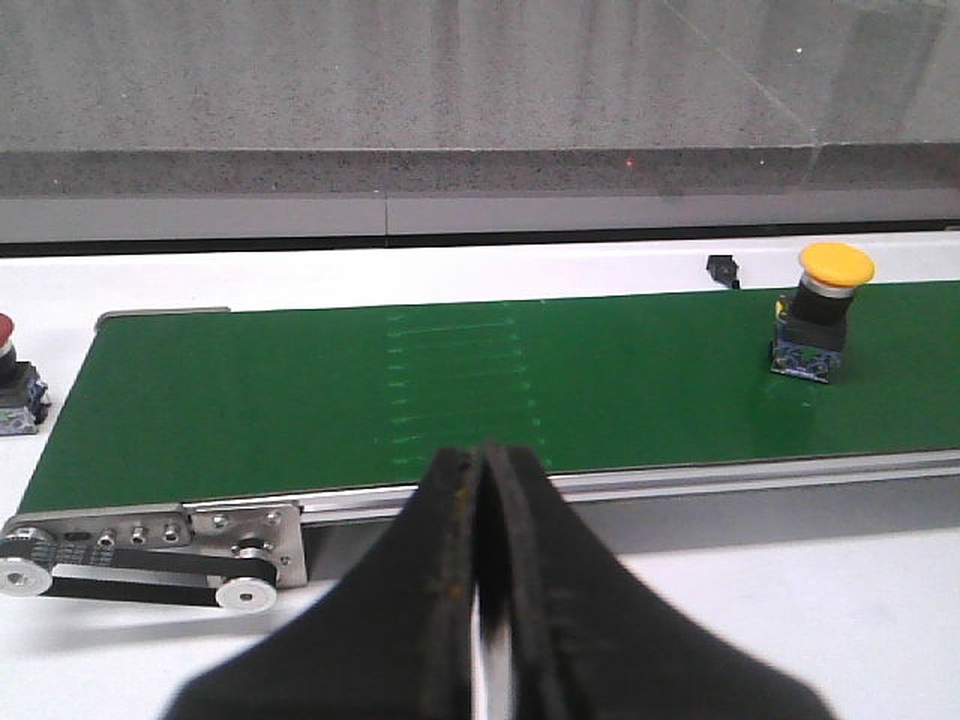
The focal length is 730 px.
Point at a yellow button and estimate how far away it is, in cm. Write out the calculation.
Position in the image: (834, 263)
Endpoints: (803, 265), (873, 265)
Span in pixels = 873 − 803 = 70 px
Actual span ≈ 3.7 cm
Distance = focal length × actual span ÷ span in pixels = 730 × 3.7 ÷ 70 = 38.6 cm
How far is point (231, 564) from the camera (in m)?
0.348
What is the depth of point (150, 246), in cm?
63.7
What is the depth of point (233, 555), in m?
0.361
